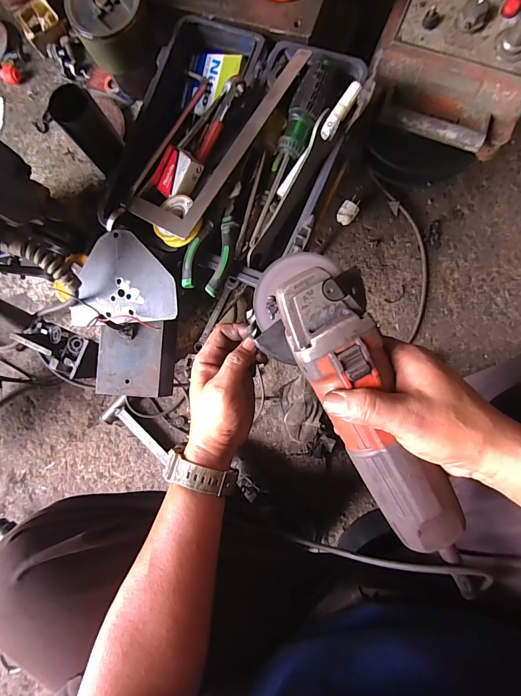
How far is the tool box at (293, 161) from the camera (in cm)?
41.0
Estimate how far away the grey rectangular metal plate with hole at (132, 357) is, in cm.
45.1
